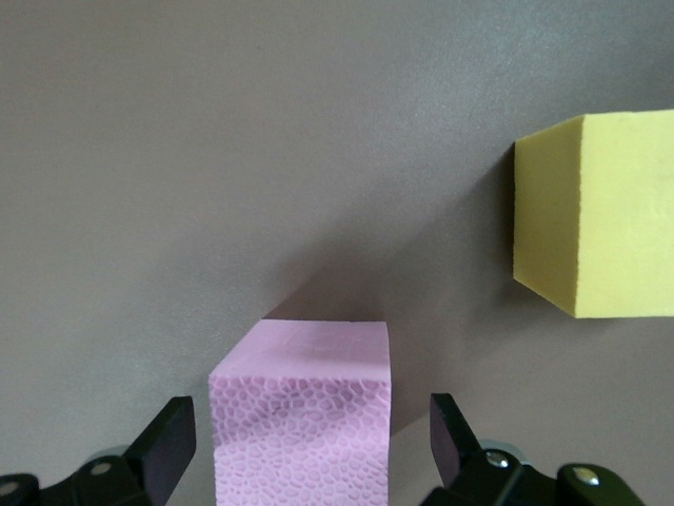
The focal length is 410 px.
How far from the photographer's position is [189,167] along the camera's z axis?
0.607ft

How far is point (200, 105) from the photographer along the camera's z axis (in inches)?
7.11

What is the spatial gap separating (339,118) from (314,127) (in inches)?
0.46

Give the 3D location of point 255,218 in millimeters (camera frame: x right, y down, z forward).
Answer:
(-38, -16, 186)

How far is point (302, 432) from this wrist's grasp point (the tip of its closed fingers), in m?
0.035

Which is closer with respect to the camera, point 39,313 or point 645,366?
point 645,366

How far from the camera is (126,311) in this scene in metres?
0.198

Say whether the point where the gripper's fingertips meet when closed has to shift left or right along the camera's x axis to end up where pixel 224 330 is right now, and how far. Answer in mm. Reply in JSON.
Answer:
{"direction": "left", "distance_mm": 44}

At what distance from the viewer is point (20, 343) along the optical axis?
205 millimetres

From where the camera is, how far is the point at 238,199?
18.5cm

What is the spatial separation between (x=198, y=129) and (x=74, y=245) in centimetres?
8.4

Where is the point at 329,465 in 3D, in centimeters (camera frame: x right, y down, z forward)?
(-0.3, 6.7, 12.9)

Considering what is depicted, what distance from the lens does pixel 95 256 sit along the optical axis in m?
0.195

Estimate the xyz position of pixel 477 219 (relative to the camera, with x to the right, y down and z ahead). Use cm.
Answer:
(6.0, -1.5, 17.7)

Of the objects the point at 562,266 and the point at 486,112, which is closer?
the point at 562,266

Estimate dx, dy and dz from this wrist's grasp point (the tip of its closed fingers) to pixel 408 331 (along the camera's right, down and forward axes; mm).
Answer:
(42, -24, 23)

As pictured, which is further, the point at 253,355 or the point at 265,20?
the point at 265,20

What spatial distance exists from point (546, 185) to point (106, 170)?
0.187m

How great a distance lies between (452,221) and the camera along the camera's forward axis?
7.03 inches

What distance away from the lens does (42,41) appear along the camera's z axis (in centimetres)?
18.2

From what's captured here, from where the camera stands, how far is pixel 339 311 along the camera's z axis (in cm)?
18.9

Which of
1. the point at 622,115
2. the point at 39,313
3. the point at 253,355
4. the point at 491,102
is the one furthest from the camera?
the point at 39,313

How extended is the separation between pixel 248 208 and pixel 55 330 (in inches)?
4.65

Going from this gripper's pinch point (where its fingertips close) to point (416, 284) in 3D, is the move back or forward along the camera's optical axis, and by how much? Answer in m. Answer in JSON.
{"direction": "forward", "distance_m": 0.020}

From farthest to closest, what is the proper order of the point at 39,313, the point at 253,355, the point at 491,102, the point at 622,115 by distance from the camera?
the point at 39,313 > the point at 491,102 > the point at 253,355 > the point at 622,115

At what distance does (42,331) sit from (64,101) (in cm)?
11.3

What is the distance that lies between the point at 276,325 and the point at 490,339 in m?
0.097
